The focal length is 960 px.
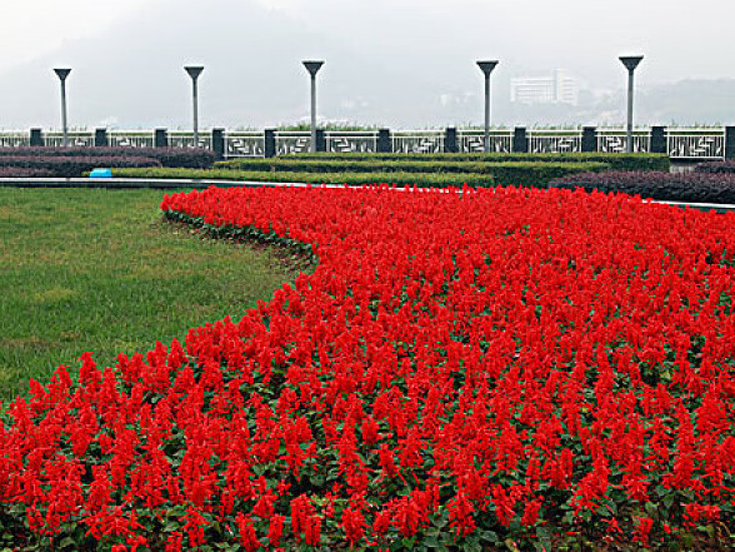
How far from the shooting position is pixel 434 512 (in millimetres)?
3959

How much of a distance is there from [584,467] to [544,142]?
2503 cm

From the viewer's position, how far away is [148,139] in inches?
1258

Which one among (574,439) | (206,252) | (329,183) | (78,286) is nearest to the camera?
(574,439)

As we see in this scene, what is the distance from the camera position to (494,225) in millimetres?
9422

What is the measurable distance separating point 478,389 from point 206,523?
1.93 metres

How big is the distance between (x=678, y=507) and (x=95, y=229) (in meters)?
9.28

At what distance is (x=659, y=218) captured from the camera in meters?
9.91

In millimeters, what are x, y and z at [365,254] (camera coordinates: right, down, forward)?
(-16, -184, 8296)

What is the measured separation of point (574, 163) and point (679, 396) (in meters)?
16.0

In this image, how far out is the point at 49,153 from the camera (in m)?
23.2

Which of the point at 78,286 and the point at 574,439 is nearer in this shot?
the point at 574,439

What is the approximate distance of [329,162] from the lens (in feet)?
70.1

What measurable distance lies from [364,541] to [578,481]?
3.94 feet

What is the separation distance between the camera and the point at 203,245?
10786 millimetres

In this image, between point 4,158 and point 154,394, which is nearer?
point 154,394

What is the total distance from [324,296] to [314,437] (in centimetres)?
211

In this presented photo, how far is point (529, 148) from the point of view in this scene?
28856 millimetres

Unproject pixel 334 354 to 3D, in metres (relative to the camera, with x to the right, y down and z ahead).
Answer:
(-0.20, 0.48, 5.87)

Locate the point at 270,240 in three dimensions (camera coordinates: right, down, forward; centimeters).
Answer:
(-109, -39, 1075)

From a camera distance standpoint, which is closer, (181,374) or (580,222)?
(181,374)

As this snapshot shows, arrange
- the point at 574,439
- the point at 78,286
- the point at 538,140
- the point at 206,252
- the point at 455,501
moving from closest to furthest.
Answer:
the point at 455,501
the point at 574,439
the point at 78,286
the point at 206,252
the point at 538,140

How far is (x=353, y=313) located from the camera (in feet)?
21.8
